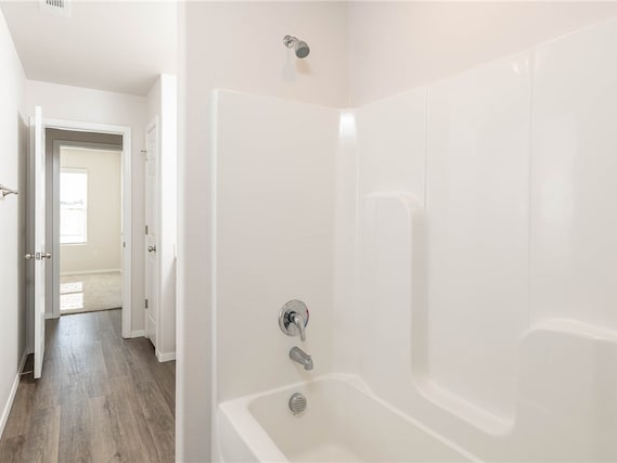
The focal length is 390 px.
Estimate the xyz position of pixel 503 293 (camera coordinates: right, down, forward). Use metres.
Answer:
(0.58, 0.18, 1.19)

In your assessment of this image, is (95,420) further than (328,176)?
Yes

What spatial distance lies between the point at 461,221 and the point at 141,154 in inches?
134

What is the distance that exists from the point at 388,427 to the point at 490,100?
3.87ft

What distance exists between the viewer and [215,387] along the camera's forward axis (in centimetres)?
147

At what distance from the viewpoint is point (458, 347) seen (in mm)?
1312

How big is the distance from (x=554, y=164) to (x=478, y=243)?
310 mm

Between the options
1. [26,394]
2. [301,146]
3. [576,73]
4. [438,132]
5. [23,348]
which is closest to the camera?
[576,73]

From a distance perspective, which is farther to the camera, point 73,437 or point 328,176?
point 73,437

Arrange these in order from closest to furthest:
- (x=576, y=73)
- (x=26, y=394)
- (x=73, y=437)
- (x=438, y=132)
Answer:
(x=576, y=73)
(x=438, y=132)
(x=73, y=437)
(x=26, y=394)

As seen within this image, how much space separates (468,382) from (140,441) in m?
1.80

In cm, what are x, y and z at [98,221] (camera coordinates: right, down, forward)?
(-411, -19, 745)

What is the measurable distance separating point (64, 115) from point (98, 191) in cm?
436

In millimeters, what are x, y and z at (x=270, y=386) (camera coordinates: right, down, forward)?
(-155, 629, 1572)

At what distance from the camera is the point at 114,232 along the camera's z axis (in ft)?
25.0

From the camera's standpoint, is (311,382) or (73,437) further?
(73,437)

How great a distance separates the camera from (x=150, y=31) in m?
2.50

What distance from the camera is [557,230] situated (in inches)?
41.8

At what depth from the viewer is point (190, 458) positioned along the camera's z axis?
4.86ft

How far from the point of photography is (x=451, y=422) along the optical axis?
127cm

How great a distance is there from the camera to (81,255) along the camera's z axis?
7.36m

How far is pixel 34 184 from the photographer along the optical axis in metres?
3.02

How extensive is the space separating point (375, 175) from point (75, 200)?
737 centimetres
